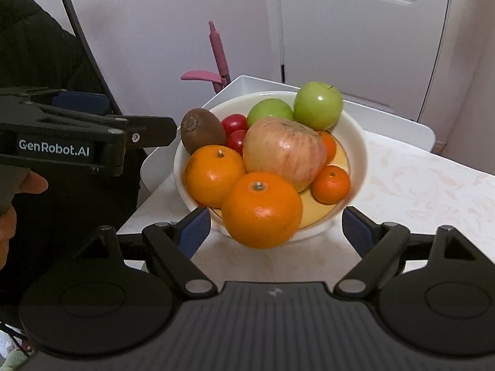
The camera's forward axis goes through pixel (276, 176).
Give the position of the green apple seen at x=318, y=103 in the camera frame (x right, y down, z forward), in centimeters.

[4.6, -4.8, 26.5]

Can you work out the 3D position of the kiwi relative to the camera? Please use x right, y down, z forward and give the numbers in centimeters.

[-7.0, -2.1, 24.7]

